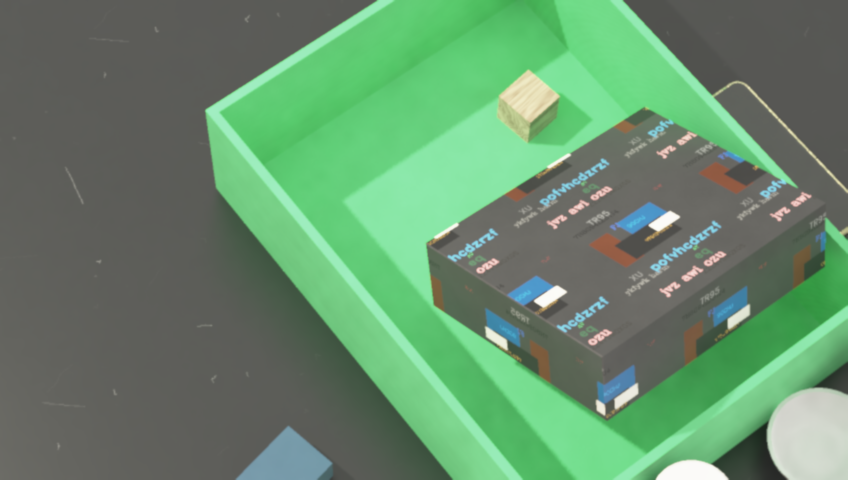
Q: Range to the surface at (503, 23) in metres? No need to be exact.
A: 1.8
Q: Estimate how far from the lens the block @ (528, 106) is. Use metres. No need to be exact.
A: 1.7
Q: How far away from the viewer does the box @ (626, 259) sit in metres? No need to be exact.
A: 1.5
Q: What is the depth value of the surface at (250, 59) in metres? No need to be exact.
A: 1.7
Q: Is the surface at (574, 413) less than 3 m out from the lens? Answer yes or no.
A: yes
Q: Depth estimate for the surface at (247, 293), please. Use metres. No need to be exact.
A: 1.7
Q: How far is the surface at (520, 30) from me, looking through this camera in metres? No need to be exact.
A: 1.8
